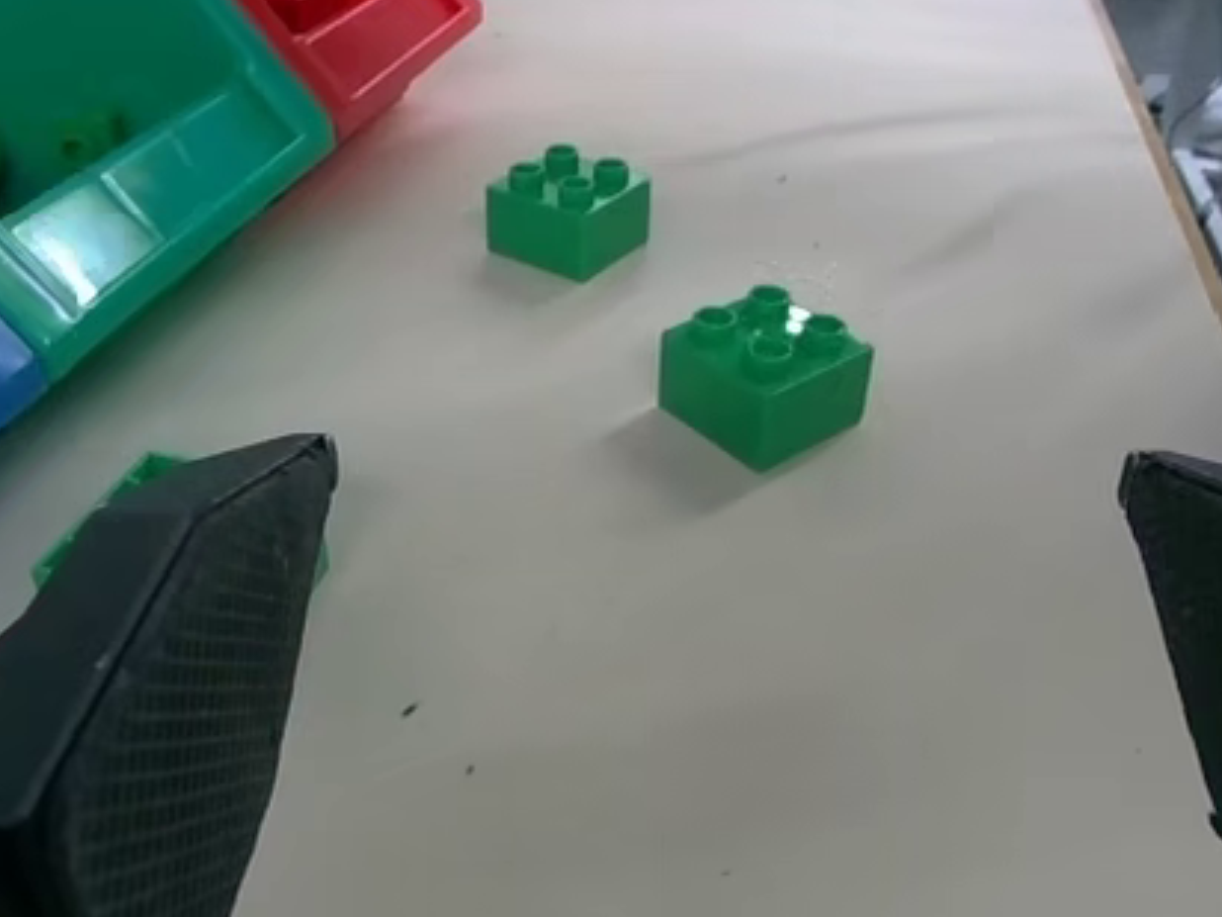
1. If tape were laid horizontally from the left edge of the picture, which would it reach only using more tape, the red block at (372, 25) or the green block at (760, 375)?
the green block
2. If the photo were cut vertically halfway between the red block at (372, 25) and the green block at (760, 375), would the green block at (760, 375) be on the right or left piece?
right
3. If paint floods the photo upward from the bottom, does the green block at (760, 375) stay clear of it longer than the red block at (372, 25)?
no
